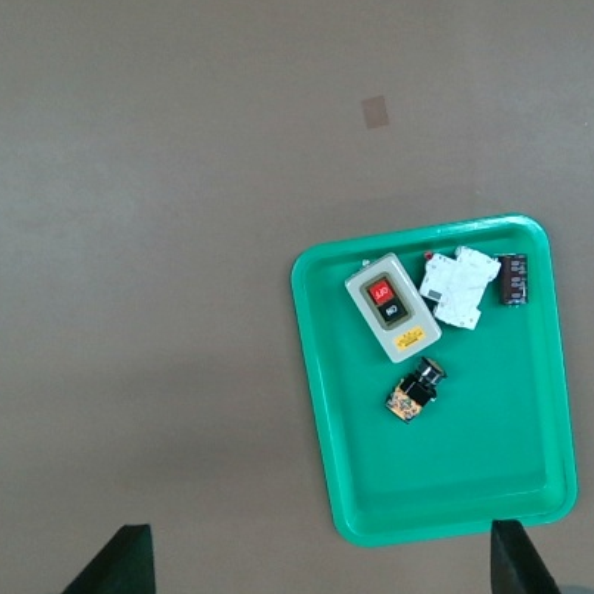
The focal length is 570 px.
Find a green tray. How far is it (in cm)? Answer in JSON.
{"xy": [485, 454], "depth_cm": 62.9}
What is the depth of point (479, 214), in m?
0.595
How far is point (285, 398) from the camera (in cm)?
63.2
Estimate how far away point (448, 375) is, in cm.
61.8
